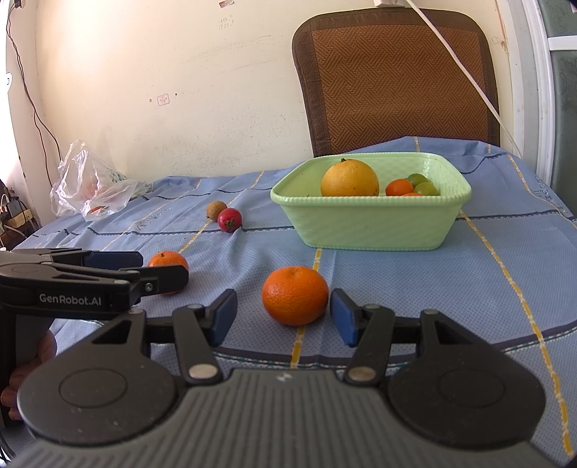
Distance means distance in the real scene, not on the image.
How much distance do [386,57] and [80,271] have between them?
1.650ft

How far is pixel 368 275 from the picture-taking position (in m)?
0.192

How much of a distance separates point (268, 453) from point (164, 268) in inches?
6.15

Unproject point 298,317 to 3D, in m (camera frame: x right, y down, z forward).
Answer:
(0.010, 0.050, 0.150)

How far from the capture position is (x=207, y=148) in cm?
56.1

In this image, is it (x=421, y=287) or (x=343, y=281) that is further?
(x=343, y=281)

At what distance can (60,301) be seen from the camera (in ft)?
0.300

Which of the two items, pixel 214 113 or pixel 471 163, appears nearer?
pixel 471 163

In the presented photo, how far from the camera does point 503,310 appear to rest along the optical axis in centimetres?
12.5

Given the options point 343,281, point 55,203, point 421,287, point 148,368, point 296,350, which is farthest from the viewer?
point 55,203

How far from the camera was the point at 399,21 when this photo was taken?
12.71 inches

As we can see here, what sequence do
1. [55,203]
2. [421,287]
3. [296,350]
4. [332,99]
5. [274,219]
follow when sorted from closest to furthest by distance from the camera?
[296,350] < [421,287] < [274,219] < [332,99] < [55,203]

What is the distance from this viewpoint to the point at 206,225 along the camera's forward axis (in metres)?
0.339

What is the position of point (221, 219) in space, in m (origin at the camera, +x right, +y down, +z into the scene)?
(-0.068, -0.013, 0.298)

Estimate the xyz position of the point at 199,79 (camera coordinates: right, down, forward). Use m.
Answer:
(-0.174, -0.320, 0.485)

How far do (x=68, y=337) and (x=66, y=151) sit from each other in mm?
814

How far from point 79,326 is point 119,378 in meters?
0.207

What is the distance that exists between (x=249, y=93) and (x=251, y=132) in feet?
0.268

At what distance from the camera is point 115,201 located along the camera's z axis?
425 millimetres

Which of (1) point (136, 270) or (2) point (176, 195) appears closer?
(1) point (136, 270)

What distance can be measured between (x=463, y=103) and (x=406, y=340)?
0.492 meters

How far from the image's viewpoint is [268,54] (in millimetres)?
433

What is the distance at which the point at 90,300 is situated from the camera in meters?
0.102
